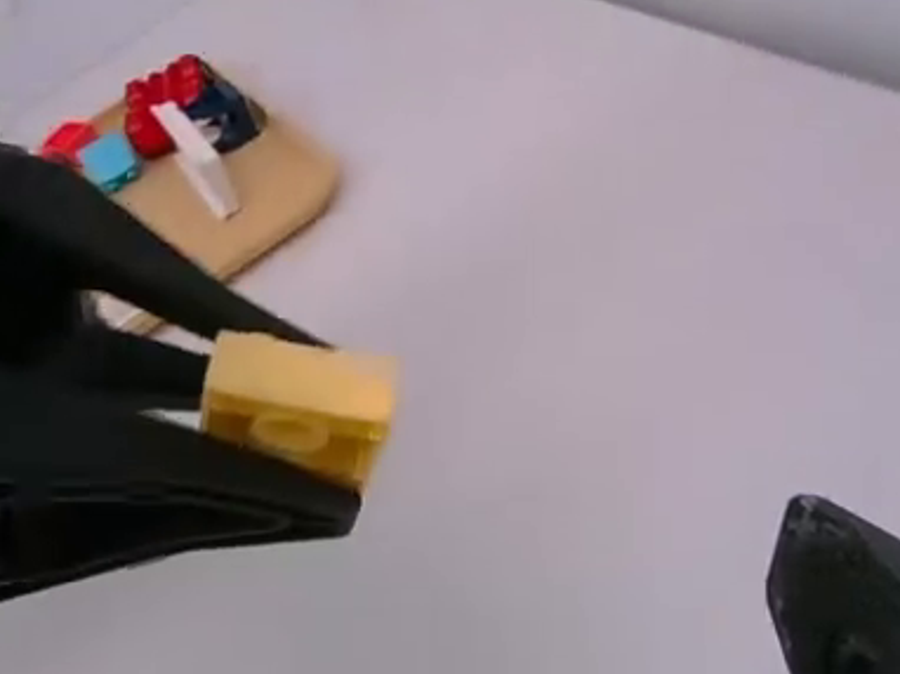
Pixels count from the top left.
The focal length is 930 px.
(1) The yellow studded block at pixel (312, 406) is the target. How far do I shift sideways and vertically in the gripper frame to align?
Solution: 0.2 cm to the left, then 2.3 cm down
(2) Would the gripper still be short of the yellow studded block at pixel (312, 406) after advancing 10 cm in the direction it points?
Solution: no
